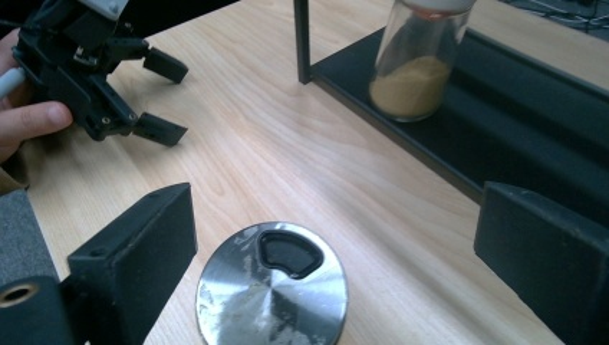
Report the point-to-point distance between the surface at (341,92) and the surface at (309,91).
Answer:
1.5 inches
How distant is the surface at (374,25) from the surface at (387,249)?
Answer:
12.0 inches
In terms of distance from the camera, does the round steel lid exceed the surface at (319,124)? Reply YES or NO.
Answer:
NO
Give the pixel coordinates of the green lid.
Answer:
No green lid in view, so I can't say.
